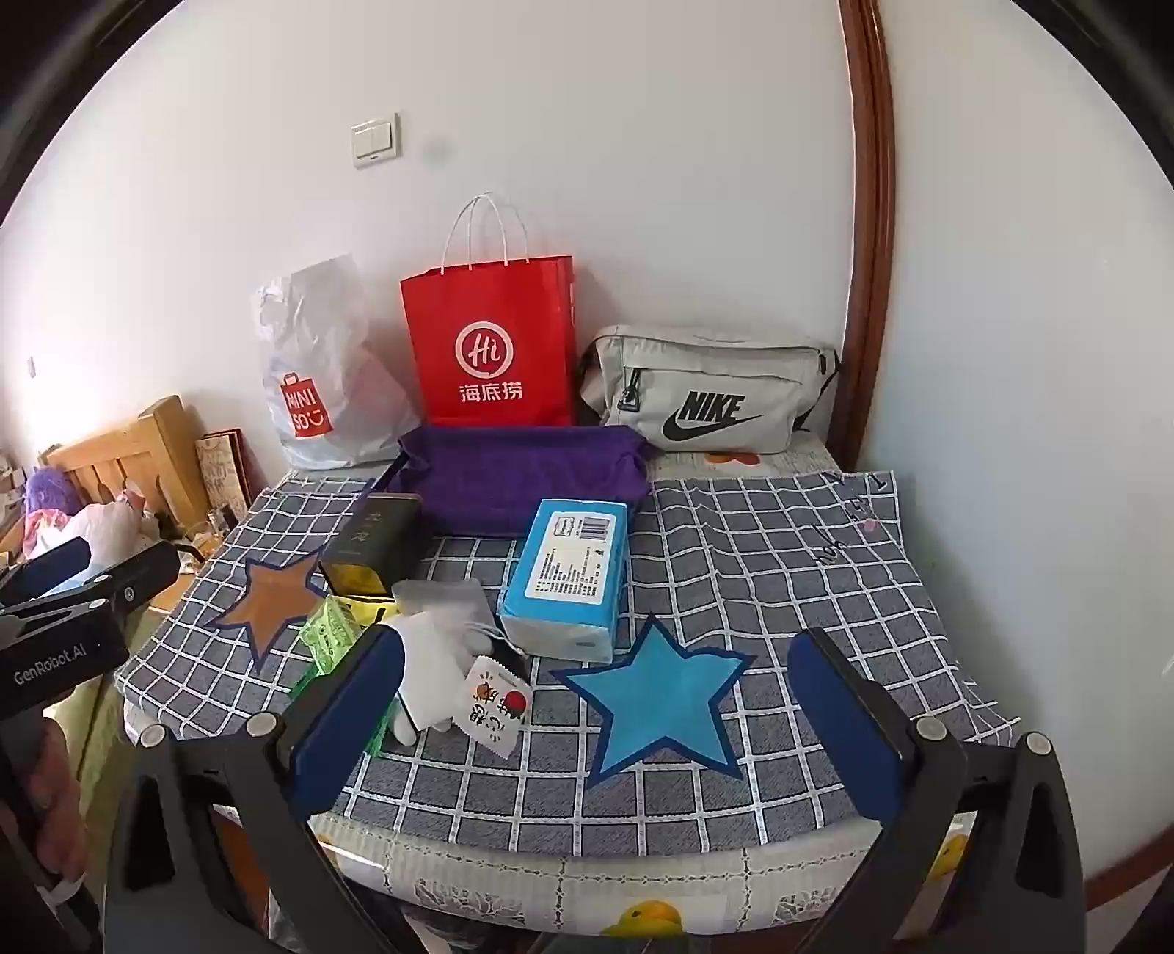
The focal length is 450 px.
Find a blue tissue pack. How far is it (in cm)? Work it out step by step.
Location: (560, 601)
Endpoints: (515, 570), (620, 585)
Apparent span = sqrt((620 - 515)^2 + (585 - 570)^2) = 106 px
Physical span ≈ 9.2 cm
Distance = focal length * physical span / apparent span = 450 * 9.2 / 106 = 39.1 cm
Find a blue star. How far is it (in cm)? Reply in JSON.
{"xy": [658, 697], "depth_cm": 33.4}
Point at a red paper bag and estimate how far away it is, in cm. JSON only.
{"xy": [491, 329], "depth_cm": 58.3}
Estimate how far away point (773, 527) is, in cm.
51.1
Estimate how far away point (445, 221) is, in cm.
59.2
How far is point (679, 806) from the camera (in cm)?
25.9
